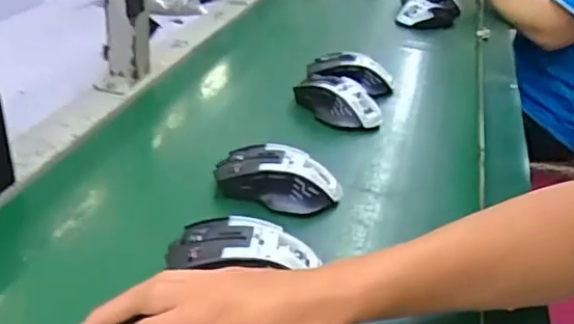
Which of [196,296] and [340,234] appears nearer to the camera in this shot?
[196,296]

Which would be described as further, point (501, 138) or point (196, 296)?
point (501, 138)

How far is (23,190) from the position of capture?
0.51 m

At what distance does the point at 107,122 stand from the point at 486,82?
52.2cm

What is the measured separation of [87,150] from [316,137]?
9.71 inches

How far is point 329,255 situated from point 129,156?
0.26 metres

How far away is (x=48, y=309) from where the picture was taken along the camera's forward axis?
464 millimetres

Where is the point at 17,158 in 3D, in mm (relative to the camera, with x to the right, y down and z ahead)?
(-256, -3, 559)

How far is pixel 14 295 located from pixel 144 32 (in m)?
0.36

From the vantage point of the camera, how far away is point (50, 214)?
518 millimetres

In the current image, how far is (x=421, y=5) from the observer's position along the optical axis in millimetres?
1046

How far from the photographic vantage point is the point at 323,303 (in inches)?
13.46

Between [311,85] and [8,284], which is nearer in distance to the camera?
[8,284]

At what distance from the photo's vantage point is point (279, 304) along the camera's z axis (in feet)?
1.10

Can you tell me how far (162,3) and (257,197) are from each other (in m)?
0.55

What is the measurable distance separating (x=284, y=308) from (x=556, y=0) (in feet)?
3.02

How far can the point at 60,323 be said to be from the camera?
1.520 feet

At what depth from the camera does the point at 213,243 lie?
1.409ft

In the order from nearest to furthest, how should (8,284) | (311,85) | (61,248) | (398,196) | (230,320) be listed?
(230,320) < (8,284) < (61,248) < (398,196) < (311,85)

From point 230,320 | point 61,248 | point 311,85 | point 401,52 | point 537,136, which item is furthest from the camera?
point 537,136

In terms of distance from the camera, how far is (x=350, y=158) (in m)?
0.62

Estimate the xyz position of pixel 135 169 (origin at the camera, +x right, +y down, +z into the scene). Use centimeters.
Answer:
(-16.1, 0.8, 62.6)

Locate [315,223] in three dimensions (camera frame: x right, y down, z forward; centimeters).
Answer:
(2.5, 5.5, 52.2)
